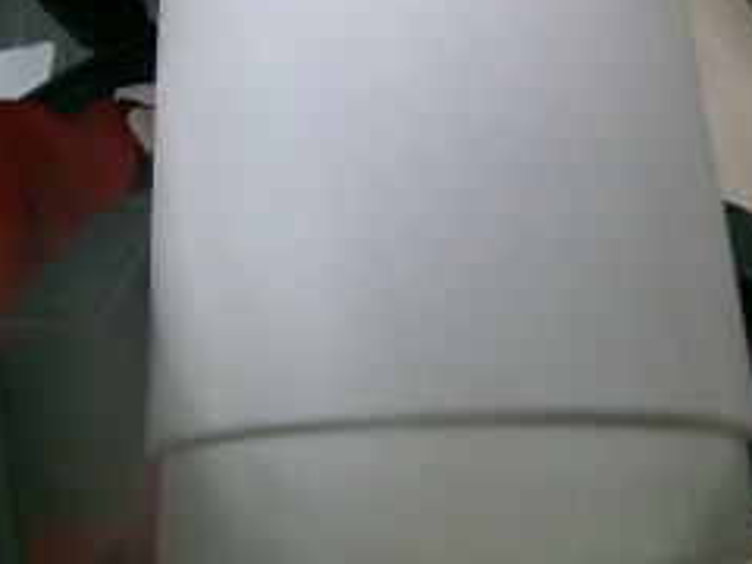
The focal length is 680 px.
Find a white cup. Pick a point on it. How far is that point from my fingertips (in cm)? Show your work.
Where the fingertips would meet: at (409, 226), depth ≈ 11.2 cm
White cup: at (430, 173), depth ≈ 5.8 cm
Forward = object depth - fingertip depth = 5.8 - 11.2 = -5.4 cm
Right of the fingertips ≈ -0.2 cm
Down from the fingertips ≈ -0.8 cm
Total distance = √(forward² + right² + down²) = √((-5.4)² + (-0.2)² + (-0.8)²) = 5.5 cm
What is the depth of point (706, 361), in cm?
6.0
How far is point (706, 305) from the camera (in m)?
0.062
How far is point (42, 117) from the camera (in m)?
0.361
